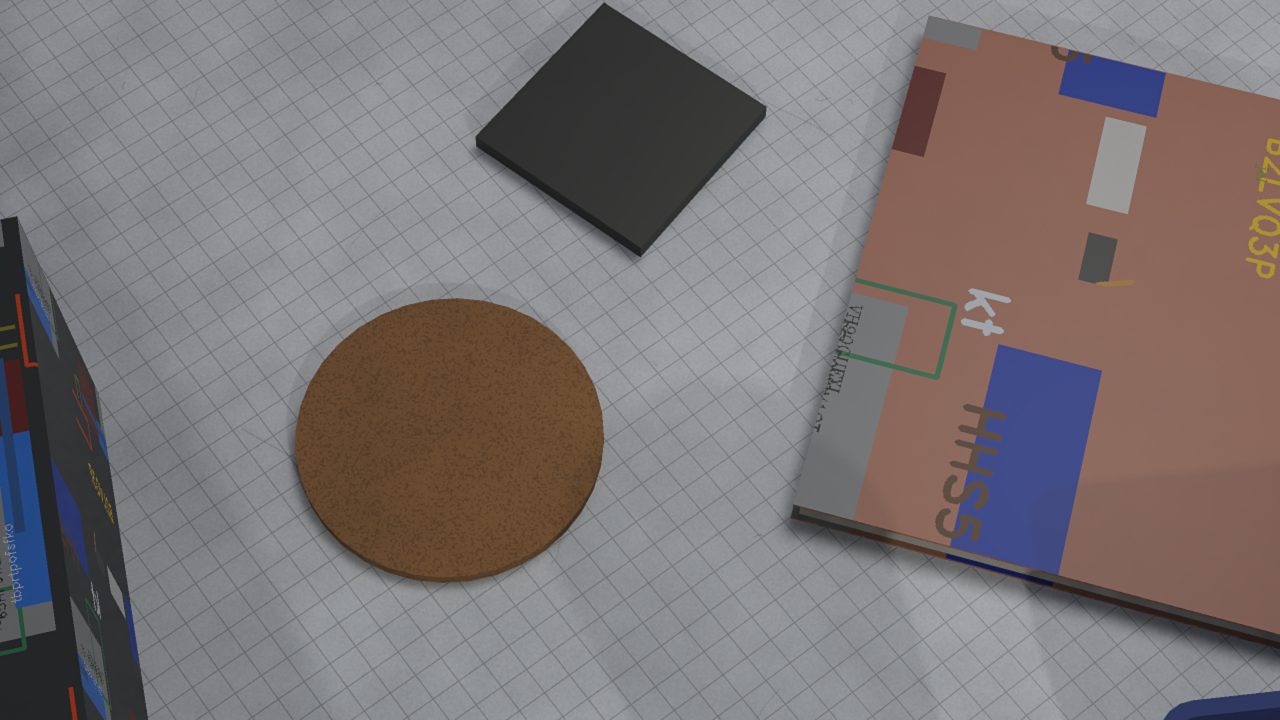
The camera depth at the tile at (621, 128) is 66.1 cm.
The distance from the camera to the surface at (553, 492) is 60.8 cm.
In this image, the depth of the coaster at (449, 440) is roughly 61.5 cm.
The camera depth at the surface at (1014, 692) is 58.8 cm.
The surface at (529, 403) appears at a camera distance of 62.0 cm.
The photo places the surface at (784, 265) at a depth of 64.6 cm.
